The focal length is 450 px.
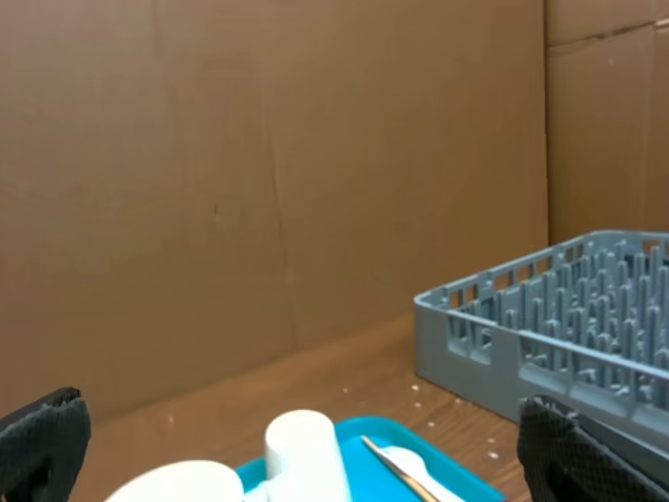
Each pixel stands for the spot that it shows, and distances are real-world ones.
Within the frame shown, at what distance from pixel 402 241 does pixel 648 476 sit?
76.5cm

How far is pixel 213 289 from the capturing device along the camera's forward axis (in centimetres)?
64.0

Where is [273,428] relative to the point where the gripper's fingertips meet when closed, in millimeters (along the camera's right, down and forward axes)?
(-44, 114, 278)

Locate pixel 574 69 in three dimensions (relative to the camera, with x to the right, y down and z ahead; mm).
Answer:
(482, -366, 937)

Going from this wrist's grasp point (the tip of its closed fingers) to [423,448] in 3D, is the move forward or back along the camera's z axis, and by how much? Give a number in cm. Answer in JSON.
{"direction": "forward", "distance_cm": 34.4}

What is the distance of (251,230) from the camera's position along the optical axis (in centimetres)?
66.0

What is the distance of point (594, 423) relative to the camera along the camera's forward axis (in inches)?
3.20

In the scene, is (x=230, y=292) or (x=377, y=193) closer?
(x=230, y=292)

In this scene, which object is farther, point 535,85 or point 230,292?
point 535,85

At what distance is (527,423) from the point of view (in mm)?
96

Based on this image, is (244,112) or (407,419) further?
(244,112)

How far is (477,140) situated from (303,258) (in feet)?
1.417

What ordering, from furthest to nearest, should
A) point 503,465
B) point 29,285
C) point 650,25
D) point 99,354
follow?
point 650,25, point 99,354, point 29,285, point 503,465

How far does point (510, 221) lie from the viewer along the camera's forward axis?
983 mm

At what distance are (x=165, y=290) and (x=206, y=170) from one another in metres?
0.173

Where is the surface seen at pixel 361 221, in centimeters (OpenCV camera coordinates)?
(4.4, -5.0, 76.9)

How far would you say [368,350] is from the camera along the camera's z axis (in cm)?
70.4

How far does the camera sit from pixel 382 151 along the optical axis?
771mm

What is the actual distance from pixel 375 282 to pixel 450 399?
29.0 centimetres

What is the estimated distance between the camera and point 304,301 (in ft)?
2.384

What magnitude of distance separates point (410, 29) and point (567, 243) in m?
0.449

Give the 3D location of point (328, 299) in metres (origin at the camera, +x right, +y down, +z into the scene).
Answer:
(-0.012, 0.079, 0.750)

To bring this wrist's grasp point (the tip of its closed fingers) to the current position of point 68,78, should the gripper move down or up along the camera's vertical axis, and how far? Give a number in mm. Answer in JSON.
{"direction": "up", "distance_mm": 236}

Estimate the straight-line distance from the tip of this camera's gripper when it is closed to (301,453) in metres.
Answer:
0.278

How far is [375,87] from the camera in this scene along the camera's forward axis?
74.3cm

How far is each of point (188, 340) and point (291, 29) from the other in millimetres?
470

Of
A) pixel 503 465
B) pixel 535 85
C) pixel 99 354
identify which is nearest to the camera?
pixel 503 465
